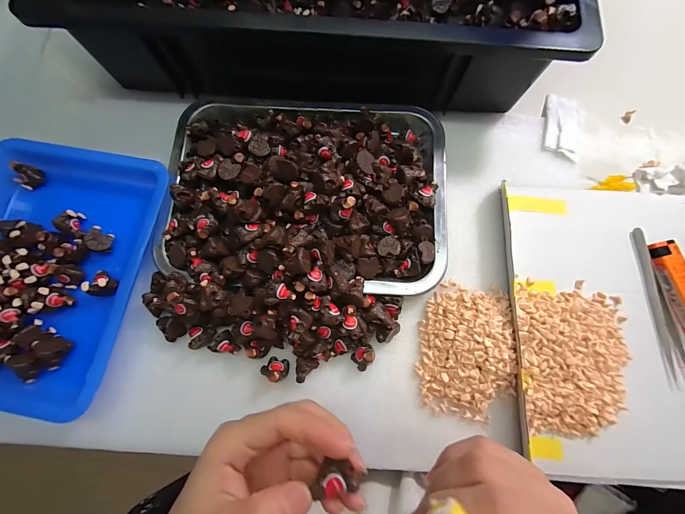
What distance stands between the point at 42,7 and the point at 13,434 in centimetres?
33.3

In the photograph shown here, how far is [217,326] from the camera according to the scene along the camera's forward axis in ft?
0.807

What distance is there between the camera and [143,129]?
325 millimetres

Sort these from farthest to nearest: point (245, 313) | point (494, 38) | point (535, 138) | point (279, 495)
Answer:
point (535, 138), point (494, 38), point (245, 313), point (279, 495)

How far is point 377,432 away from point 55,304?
0.950 feet

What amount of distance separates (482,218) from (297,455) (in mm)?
248

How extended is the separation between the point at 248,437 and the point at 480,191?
279mm

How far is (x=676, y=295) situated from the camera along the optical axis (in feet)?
0.812

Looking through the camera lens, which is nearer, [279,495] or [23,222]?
[279,495]

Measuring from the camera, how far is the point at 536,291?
0.253 m

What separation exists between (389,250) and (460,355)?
102 mm

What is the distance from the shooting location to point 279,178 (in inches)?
9.89

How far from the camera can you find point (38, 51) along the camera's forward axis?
1.057 ft

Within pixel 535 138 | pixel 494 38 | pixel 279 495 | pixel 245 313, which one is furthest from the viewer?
pixel 535 138

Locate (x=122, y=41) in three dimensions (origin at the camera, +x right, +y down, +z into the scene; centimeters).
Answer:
(-22.5, -22.0, 29.4)

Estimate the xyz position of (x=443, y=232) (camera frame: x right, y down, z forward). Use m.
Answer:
(0.089, -0.022, 0.254)

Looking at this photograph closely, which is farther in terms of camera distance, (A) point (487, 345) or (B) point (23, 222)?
(B) point (23, 222)

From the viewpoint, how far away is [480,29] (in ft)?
0.812

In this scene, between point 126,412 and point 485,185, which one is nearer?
point 126,412

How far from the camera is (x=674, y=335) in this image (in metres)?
0.246

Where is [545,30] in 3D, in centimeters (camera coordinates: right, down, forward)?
(16.2, -18.1, 23.0)

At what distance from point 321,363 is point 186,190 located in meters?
0.192

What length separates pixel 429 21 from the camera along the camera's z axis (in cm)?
26.4
